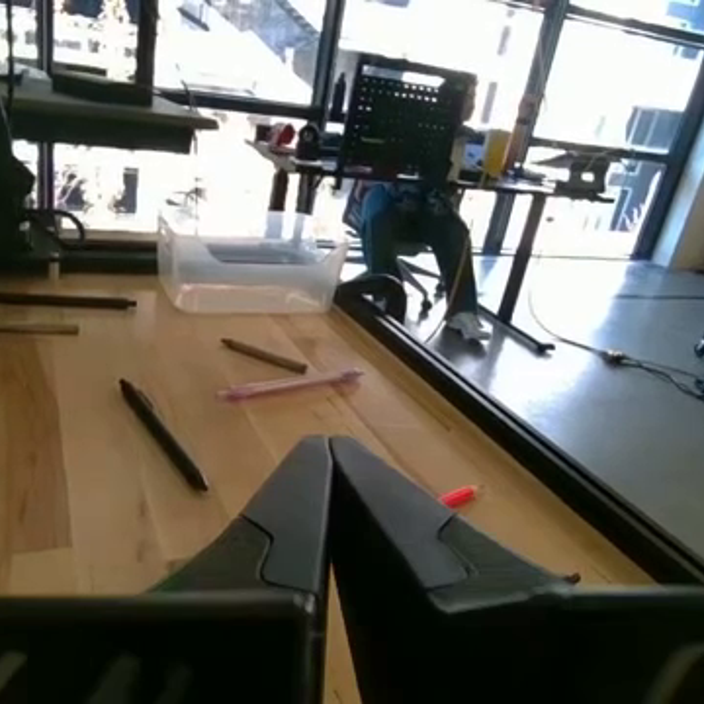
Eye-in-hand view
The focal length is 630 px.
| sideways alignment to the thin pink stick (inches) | 0.6 left |
